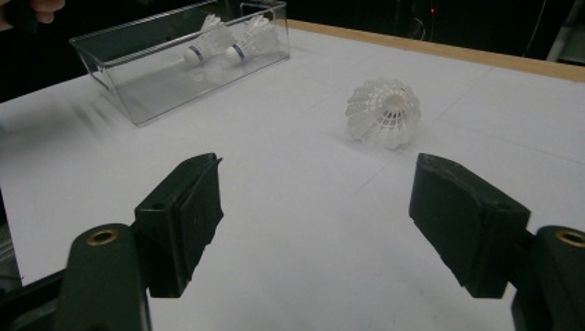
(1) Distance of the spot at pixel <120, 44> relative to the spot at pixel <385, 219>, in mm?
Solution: Estimated: 415 millimetres.
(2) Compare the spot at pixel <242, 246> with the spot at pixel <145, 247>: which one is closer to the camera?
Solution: The spot at pixel <145, 247>, by the look of it.
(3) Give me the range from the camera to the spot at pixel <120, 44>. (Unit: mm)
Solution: About 408 millimetres.
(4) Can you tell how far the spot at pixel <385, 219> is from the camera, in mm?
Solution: It's about 211 millimetres away.
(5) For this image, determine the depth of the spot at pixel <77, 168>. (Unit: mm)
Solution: That's 297 millimetres.
